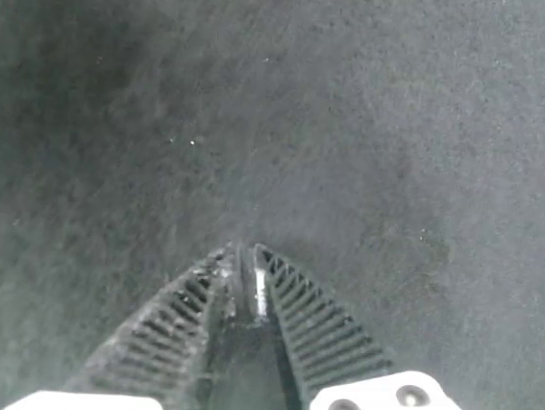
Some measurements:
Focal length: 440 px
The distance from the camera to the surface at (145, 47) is 13.4 cm.
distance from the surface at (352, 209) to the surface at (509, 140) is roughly 8.2 cm
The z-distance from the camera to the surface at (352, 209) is 15.6 cm.
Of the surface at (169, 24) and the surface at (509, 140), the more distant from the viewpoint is the surface at (509, 140).
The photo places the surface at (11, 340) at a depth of 11.8 cm.
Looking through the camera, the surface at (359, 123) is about 15.9 cm away.
